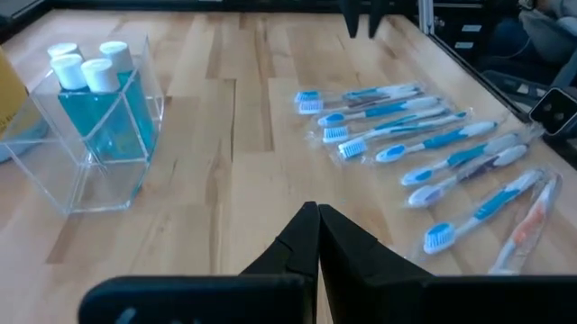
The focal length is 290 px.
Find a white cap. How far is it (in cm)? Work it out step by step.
Position in the image: (99, 71)
Opposite edges: (95, 60), (106, 92)
Span in the image = √((106 − 95)² + (92 − 60)²) = 34 px
True span ≈ 2.6 cm
Distance from the camera = focal length × true span ÷ span in the image = 290 × 2.6 ÷ 34 = 22.2 cm
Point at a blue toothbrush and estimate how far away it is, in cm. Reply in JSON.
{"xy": [424, 103], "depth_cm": 37.7}
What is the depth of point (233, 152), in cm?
30.2
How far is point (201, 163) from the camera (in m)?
0.289
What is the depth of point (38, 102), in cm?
23.9
